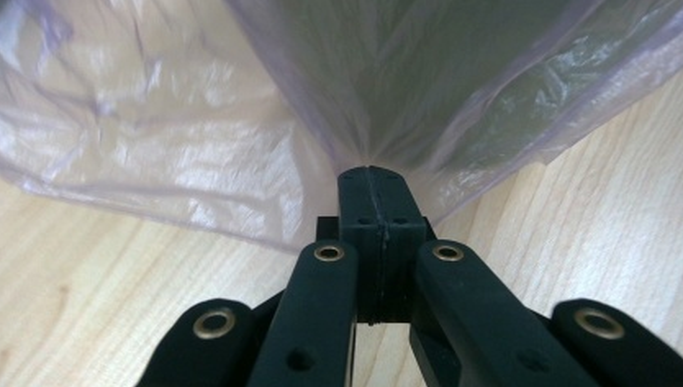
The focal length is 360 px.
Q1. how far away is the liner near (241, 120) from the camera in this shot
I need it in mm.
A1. 177 mm

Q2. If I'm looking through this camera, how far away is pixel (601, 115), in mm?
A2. 148 mm

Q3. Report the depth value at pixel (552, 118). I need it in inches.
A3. 5.7 in

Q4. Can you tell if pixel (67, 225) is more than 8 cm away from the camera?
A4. yes

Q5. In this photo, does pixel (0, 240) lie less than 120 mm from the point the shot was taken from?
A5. no

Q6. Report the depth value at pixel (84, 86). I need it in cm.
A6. 19.8 cm

